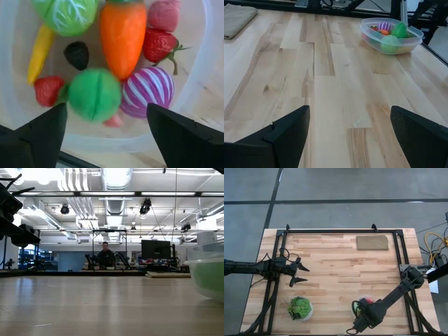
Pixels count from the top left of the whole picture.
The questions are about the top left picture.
The gripper is lined up with the cabbage located at (67, 13) once it moves 0.03 metres left and 0.07 metres up.
The gripper is lined up with the carrot located at (121, 35) once it moves 0.01 metres right and 0.05 metres up.
To be level with the carrot located at (121, 35), the gripper must still advance 0.04 metres.
Ignoring sideways offset, the green ball located at (94, 94) is ahead of the fingertips along the gripper's axis by 0.02 metres.
The gripper's remaining advance to be level with the cabbage located at (67, 13) is 0.03 metres.
To reach the green ball located at (94, 94), the hand has to go left.
